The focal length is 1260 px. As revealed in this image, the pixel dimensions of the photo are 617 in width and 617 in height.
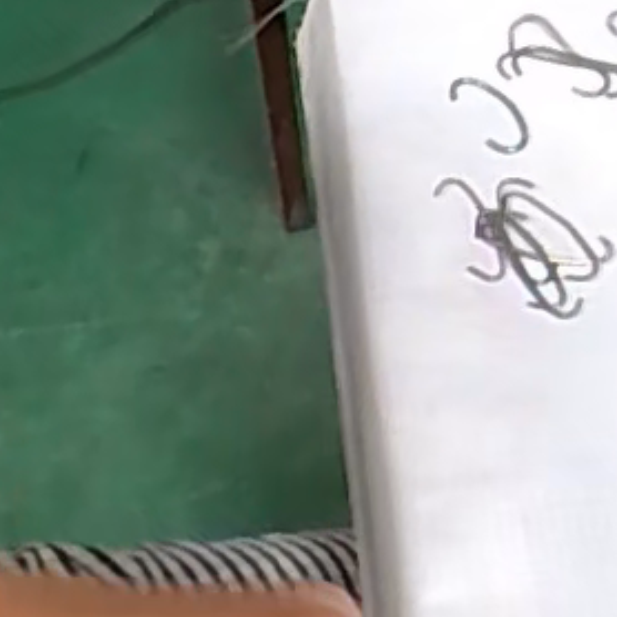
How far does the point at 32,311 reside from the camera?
137.6cm

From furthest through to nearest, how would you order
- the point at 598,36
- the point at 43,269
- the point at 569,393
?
the point at 43,269
the point at 598,36
the point at 569,393

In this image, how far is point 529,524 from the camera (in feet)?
1.103

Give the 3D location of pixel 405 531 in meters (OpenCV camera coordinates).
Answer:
(0.026, 0.060, 0.341)

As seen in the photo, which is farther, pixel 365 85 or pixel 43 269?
pixel 43 269

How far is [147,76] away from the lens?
158.3cm

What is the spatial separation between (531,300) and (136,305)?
1071 millimetres

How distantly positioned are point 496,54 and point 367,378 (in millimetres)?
134

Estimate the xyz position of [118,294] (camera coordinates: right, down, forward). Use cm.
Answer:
(-21.2, -1.7, 141.6)

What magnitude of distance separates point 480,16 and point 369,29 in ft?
0.131

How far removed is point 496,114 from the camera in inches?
16.44

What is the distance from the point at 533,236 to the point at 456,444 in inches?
3.00

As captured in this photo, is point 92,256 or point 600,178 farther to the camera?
point 92,256

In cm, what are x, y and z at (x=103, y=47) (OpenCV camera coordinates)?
(-26.6, -33.8, 162.7)

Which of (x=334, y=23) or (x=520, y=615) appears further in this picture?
(x=334, y=23)

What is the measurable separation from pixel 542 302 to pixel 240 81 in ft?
3.919

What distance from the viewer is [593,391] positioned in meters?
0.358

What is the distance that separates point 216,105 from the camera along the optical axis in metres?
1.527

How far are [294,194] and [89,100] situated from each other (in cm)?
36.2

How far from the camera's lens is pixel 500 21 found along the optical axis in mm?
441

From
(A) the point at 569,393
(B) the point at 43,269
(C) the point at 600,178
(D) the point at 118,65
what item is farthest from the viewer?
(D) the point at 118,65

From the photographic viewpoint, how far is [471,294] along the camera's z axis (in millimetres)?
381

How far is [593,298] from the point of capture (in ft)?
1.230
